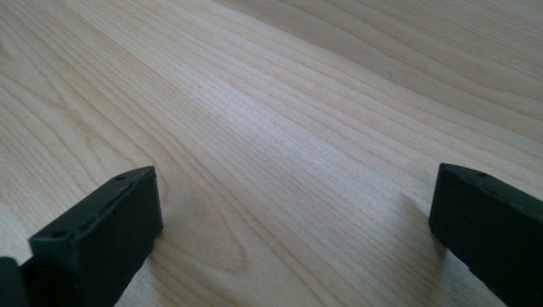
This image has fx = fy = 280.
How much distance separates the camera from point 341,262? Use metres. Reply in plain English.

The distance from the camera to point 341,262 is 0.090 metres.

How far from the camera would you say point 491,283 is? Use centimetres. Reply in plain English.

The distance between the lens and point 491,283 is 6.5 centimetres.

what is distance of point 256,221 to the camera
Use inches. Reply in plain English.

The camera sees point 256,221 at a depth of 3.8 inches.

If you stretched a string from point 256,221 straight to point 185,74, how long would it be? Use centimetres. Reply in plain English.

The segment joining point 256,221 and point 185,74 has a length of 7.5 centimetres.

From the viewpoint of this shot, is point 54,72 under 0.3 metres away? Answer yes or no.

Yes.

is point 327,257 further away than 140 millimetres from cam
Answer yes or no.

No.

